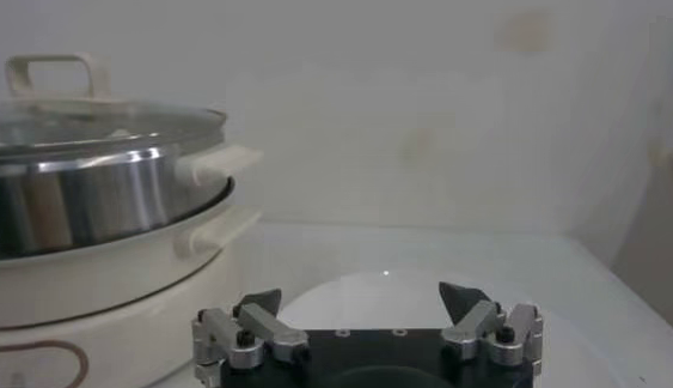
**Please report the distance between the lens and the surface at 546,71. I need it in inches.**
23.9

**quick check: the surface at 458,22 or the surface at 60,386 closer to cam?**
surface at 60,386

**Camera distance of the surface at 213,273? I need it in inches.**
14.9

